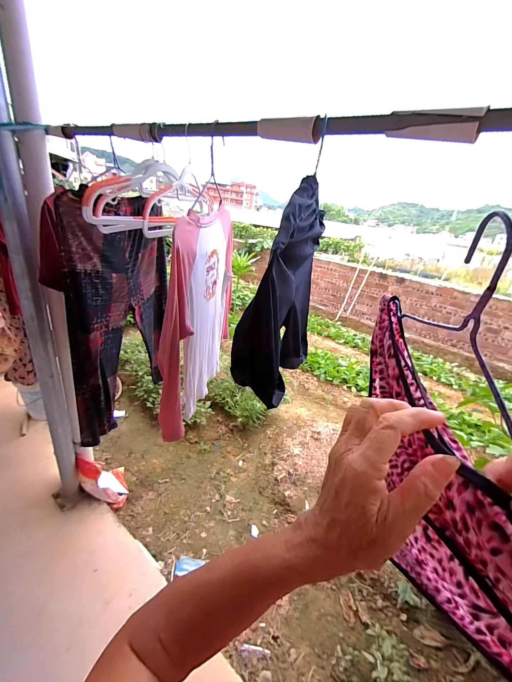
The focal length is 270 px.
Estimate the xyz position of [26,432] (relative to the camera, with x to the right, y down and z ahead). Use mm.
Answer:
(-1432, 569, 1709)

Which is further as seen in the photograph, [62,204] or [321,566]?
[62,204]

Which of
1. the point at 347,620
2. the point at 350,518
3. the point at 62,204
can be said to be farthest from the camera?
the point at 347,620

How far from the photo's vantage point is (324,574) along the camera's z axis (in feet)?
0.640

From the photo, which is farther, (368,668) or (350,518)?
(368,668)

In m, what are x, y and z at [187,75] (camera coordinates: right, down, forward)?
(-0.250, -0.966, 0.996)

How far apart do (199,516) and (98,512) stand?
19.63 inches

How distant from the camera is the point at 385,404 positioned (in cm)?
21.8

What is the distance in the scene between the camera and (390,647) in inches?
40.89

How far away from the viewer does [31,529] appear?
1.209 meters

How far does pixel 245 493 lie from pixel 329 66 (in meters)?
2.067

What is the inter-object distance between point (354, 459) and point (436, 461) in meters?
0.051

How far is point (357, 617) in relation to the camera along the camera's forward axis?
121.6 centimetres

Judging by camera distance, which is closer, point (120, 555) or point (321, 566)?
point (321, 566)

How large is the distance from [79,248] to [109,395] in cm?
45.2

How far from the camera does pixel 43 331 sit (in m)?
1.032

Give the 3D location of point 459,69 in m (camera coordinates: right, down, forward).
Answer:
(0.585, -0.782, 0.789)

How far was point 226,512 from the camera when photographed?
1547 mm

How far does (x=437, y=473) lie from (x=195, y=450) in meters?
1.890

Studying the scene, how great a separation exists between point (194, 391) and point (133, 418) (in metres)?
1.668

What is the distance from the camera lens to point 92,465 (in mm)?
1320

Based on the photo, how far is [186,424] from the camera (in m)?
1.913

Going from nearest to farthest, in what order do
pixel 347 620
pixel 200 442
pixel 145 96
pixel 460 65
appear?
pixel 460 65, pixel 145 96, pixel 347 620, pixel 200 442
